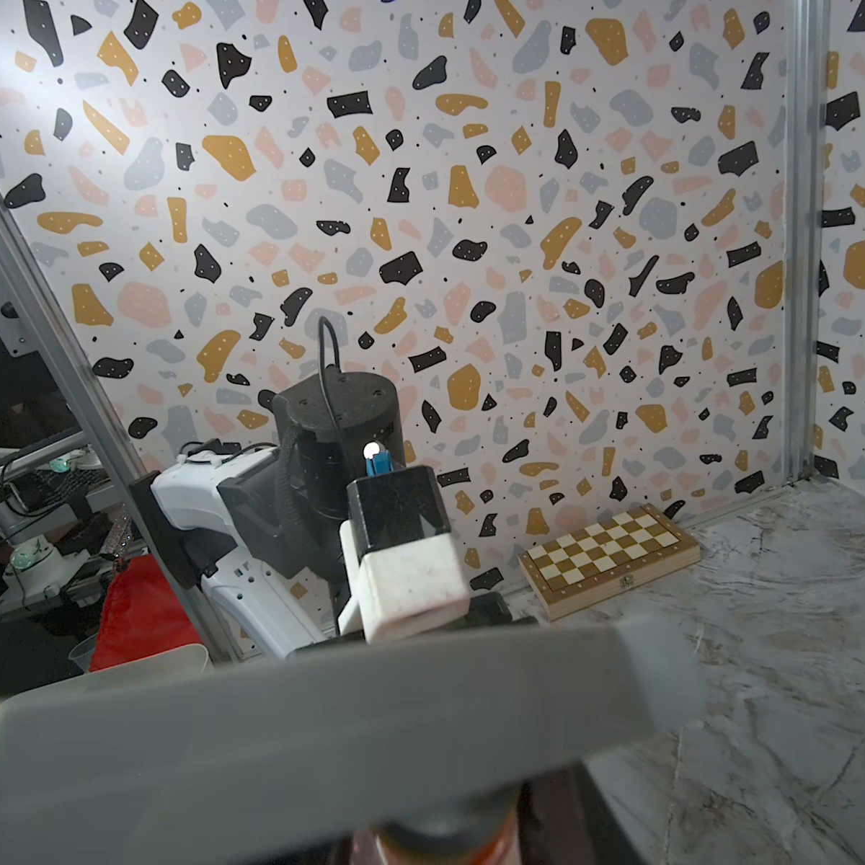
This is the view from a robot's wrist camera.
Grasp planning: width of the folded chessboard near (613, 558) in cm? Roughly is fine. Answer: 11
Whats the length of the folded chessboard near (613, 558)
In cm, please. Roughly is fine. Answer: 24
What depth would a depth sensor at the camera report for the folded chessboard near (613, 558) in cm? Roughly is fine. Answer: 72
